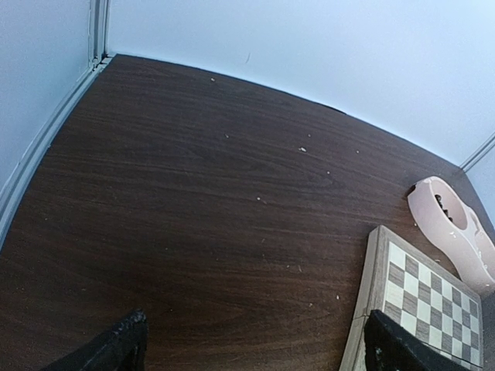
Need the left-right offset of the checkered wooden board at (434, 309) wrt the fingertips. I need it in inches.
right by 10 in

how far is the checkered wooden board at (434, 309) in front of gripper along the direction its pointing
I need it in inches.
5 in

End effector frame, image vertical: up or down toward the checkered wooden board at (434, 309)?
down

